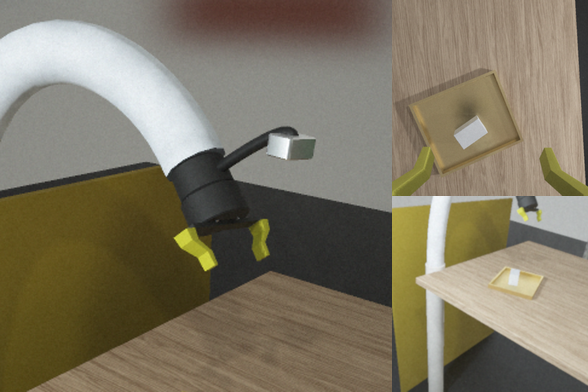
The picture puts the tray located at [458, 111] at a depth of 40.7 cm.
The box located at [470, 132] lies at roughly 36.4 cm from the camera.
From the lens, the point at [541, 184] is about 45.2 cm away.
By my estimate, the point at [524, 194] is 44.6 cm from the camera.
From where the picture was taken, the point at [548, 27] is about 43.3 cm away.
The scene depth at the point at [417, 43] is 38.8 cm.
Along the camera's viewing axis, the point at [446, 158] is 40.9 cm out.
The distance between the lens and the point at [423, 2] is 38.6 cm.
